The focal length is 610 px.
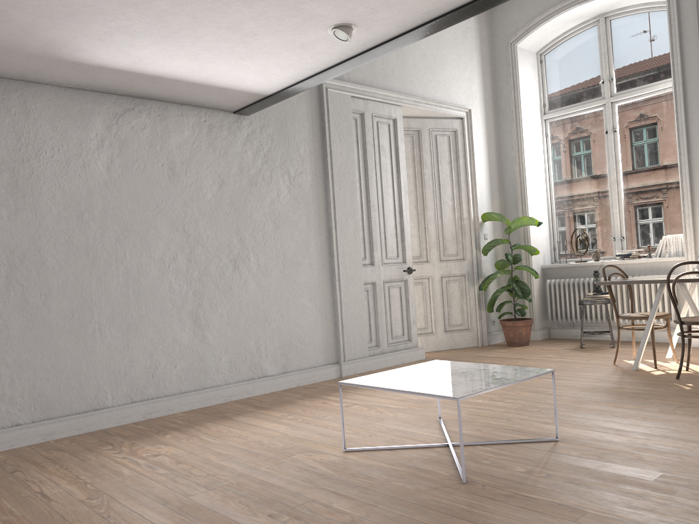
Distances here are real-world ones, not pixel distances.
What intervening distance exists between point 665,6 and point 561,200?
2.45 meters

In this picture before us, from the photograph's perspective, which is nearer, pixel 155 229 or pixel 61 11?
pixel 61 11

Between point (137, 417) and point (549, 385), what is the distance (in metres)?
3.20

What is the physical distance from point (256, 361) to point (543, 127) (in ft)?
16.5

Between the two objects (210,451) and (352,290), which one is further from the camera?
(352,290)

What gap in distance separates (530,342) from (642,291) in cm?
142

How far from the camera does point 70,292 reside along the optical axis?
14.1 ft

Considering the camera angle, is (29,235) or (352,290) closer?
(29,235)

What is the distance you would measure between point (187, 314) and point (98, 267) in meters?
0.79

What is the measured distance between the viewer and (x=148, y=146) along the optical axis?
472cm

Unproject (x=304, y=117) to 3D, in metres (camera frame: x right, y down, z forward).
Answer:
(-0.43, -1.43, 5.77)

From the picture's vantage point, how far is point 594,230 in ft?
24.7

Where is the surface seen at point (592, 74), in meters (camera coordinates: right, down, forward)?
(2.99, -2.37, 7.46)

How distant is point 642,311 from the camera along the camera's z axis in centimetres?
673

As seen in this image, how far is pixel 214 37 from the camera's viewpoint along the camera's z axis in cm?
361

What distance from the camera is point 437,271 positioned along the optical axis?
7.27 meters

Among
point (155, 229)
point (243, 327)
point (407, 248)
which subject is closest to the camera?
point (155, 229)

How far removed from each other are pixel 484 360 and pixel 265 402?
2.52m

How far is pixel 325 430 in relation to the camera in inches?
153

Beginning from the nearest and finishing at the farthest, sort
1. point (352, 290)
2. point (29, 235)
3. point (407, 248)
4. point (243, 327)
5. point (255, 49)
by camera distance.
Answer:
point (255, 49)
point (29, 235)
point (243, 327)
point (352, 290)
point (407, 248)

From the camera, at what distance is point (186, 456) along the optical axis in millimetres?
3525

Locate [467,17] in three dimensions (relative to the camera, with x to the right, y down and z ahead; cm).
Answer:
(69, -146, 354)

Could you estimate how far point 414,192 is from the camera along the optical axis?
7.22m
